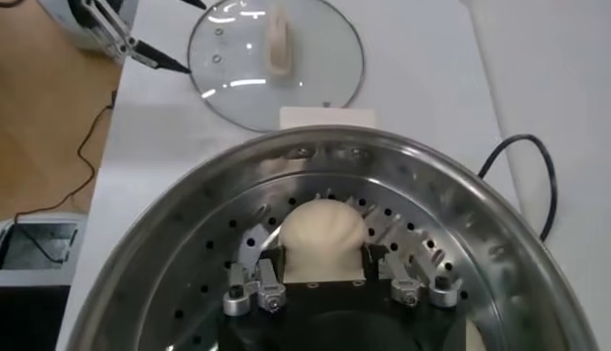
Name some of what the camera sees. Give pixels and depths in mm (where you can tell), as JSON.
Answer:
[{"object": "baozi", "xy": [325, 234]}, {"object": "perforated floor", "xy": [205, 285], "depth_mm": 248}]

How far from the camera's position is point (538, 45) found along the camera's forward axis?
50.8 cm

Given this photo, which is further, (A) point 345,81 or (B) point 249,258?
(A) point 345,81

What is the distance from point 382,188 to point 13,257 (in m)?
1.062

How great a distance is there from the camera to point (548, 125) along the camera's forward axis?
45.5 centimetres

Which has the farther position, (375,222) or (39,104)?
(39,104)

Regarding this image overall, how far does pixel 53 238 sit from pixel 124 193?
0.680 m

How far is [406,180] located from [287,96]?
271mm

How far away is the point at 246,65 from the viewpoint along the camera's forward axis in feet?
1.603

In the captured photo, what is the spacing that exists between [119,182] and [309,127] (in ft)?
1.059

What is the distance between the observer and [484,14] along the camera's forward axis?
1.792ft

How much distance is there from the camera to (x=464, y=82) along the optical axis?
0.525m

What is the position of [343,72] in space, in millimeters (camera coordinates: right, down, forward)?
(55, -171, 495)

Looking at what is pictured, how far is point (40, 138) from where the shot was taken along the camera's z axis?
1195 mm

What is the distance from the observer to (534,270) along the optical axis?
20.6cm

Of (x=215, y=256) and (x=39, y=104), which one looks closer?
(x=215, y=256)

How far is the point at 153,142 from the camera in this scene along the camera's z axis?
0.447m

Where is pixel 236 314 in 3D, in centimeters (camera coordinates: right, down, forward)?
(-3.3, 6.0, 14.2)
